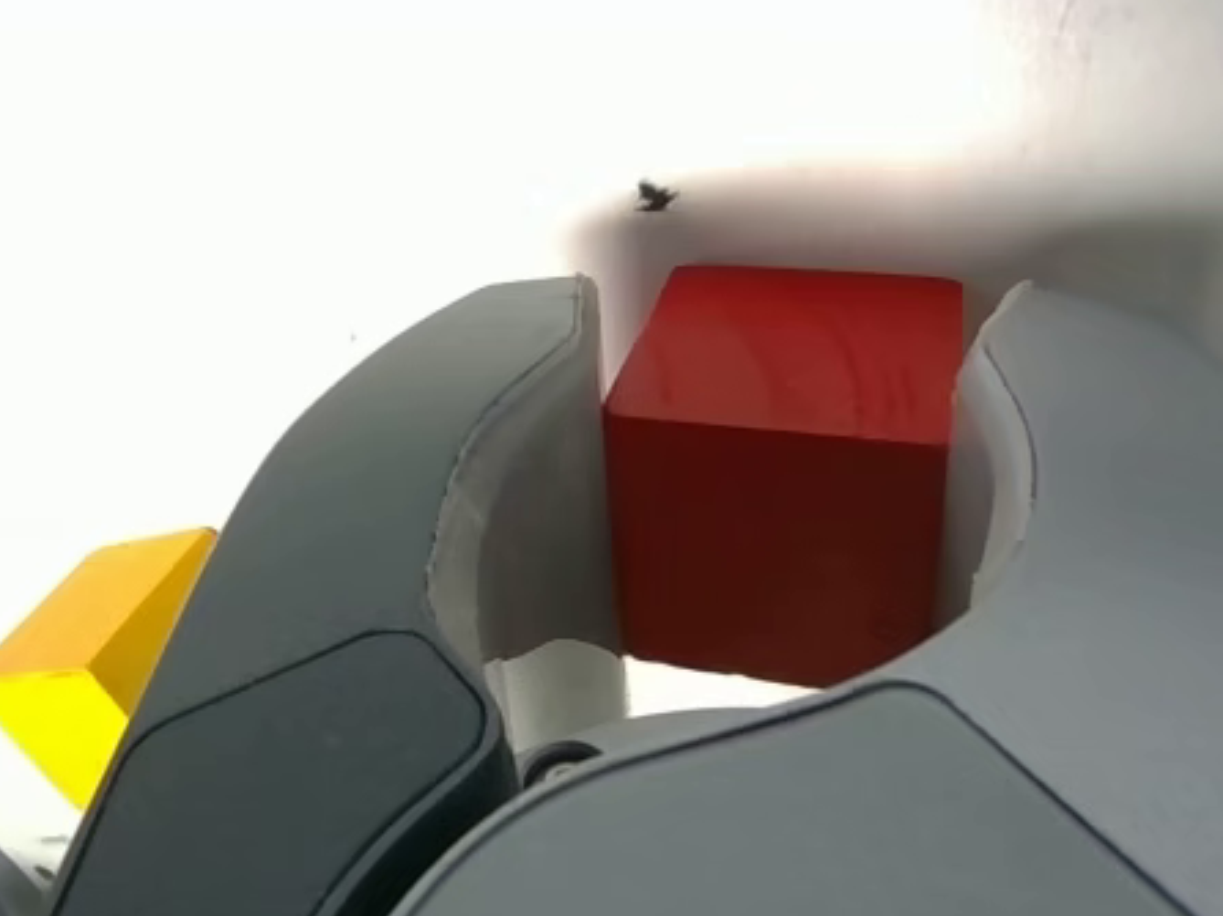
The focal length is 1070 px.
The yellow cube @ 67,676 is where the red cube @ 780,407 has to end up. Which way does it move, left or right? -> Left
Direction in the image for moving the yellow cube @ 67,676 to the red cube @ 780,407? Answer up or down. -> Up
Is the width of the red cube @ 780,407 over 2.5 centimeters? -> Yes
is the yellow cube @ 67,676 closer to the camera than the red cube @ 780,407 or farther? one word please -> Farther
